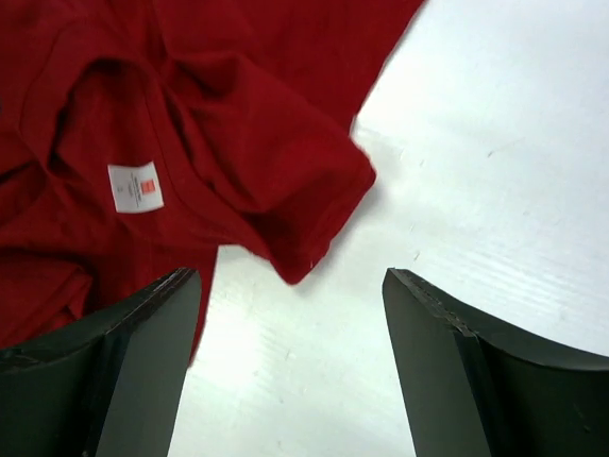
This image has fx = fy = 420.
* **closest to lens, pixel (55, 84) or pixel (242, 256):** pixel (55, 84)
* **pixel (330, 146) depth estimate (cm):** 21.0
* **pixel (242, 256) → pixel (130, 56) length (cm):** 12.5
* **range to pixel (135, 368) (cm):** 9.3
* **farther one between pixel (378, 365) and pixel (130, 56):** pixel (378, 365)
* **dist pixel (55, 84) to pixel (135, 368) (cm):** 17.7
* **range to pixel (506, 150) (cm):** 23.0
